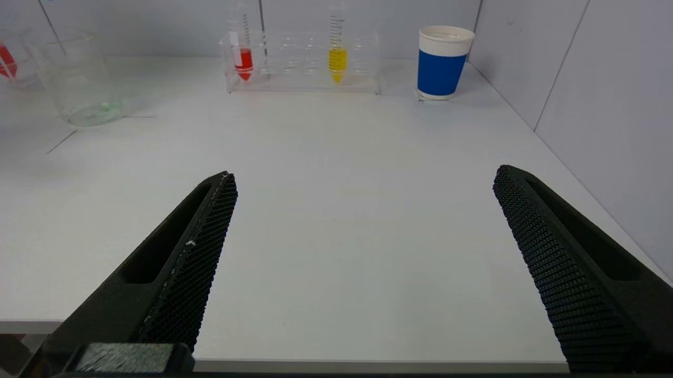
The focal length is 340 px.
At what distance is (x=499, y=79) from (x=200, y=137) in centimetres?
46.4

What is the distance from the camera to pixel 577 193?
0.352 metres

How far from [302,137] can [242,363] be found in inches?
11.08

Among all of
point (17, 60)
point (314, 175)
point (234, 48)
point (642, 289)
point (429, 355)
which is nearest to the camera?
point (642, 289)

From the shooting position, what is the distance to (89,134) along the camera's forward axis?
430 mm

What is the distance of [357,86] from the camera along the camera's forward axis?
54.3 centimetres

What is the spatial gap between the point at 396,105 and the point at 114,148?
14.75 inches

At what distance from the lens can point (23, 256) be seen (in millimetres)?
275

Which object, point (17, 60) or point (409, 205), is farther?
point (17, 60)

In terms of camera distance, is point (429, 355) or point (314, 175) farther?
point (314, 175)

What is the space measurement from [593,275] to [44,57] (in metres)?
0.529

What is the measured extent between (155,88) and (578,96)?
586 millimetres

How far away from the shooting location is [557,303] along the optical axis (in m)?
0.088

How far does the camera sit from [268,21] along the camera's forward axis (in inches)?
24.96

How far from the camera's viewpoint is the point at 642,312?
0.067 metres

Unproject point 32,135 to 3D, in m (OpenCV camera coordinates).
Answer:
(-0.386, -0.074, 0.428)

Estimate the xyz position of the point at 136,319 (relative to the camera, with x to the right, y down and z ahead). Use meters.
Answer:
(-0.040, 0.025, 0.067)

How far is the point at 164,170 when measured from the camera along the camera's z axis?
1.222 ft

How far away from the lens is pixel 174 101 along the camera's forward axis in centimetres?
50.8

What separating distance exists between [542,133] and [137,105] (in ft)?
1.840

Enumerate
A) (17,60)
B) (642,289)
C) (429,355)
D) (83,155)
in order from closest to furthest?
(642,289)
(429,355)
(83,155)
(17,60)

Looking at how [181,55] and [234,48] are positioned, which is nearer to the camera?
[234,48]

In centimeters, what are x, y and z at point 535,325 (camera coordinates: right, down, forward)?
(13.5, 9.1, 23.3)
